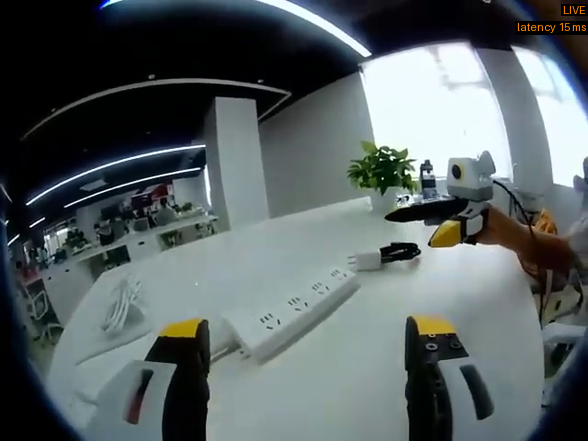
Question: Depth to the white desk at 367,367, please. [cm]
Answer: 15

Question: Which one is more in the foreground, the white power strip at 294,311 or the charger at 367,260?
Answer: white power strip

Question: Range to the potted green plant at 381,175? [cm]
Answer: 84

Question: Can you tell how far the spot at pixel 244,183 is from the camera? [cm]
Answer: 281

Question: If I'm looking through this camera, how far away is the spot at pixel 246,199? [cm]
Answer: 286

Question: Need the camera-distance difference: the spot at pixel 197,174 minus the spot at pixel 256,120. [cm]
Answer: 181

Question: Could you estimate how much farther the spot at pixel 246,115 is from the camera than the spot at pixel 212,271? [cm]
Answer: 217

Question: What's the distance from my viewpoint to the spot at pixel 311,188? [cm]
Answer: 308

